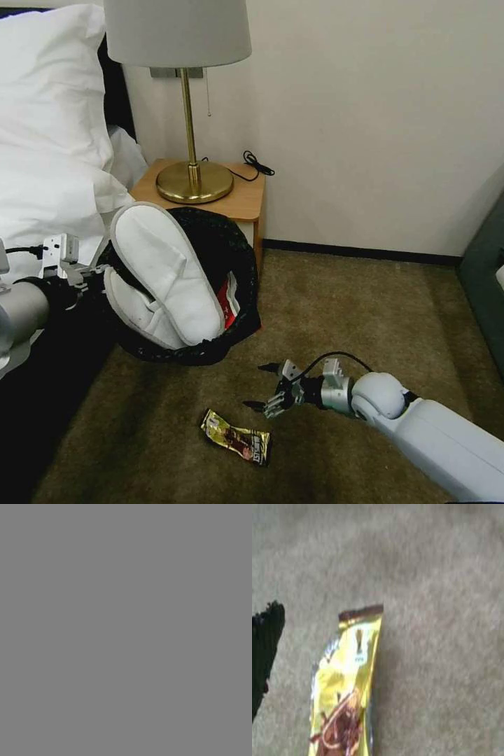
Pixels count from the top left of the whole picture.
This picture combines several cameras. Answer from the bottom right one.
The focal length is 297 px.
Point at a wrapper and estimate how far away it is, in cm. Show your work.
Pixel: (344, 713)
Edges: (311, 704), (370, 707)
Size in pixels = sqrt((370 - 311)^2 + (707 - 704)^2) = 59 px
Actual size ≈ 5.3 cm
Depth = focal length * actual size / size in pixels = 297 * 5.3 / 59 = 26.7 cm
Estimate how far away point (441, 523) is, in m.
0.373
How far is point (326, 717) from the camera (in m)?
0.254
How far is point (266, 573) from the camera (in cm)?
38.0
